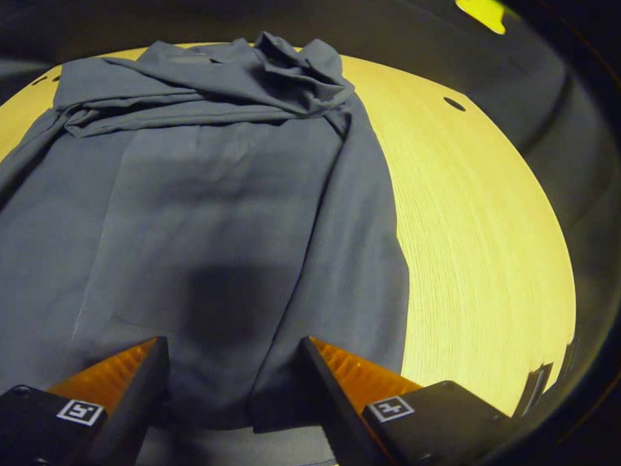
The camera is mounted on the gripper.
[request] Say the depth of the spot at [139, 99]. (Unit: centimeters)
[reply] about 20.9 centimeters
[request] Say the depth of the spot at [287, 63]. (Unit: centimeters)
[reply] about 24.2 centimeters
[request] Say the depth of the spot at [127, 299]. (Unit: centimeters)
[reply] about 12.7 centimeters
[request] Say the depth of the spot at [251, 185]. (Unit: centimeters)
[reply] about 19.9 centimeters
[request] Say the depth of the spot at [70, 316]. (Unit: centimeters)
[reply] about 10.5 centimeters
